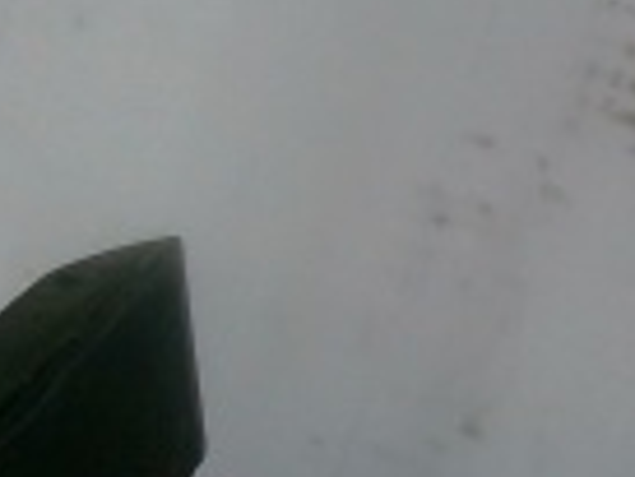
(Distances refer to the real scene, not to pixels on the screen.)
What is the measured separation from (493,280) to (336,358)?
0.215 ft

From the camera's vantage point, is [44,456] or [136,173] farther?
[136,173]

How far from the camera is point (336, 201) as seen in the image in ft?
1.211

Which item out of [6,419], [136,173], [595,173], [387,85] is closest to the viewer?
[6,419]

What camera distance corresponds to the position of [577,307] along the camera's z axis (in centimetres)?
34.2

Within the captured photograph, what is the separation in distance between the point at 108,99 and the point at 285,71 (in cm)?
7.0

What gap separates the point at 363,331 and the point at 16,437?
0.983ft

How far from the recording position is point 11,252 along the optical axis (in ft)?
1.358

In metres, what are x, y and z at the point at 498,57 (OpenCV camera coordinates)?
(0.063, -0.063, 0.345)

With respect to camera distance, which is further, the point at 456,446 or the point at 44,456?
the point at 456,446

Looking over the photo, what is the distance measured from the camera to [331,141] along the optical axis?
1.207 feet

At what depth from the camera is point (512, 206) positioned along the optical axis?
34.7 centimetres

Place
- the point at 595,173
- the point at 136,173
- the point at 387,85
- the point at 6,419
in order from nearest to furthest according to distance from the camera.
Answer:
1. the point at 6,419
2. the point at 595,173
3. the point at 387,85
4. the point at 136,173

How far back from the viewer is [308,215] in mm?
373

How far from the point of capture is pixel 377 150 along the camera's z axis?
1.189 feet

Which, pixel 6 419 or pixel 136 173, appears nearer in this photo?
pixel 6 419

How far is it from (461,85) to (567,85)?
0.038 m

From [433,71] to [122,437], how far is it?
11.10 inches

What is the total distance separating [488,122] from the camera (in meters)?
0.348

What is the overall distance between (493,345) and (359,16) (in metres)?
0.126

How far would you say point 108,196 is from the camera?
39.9 cm

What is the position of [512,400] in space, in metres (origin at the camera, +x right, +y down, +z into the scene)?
(0.069, 0.058, 0.352)

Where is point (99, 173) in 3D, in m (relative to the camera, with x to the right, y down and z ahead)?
(-0.079, -0.025, 0.399)
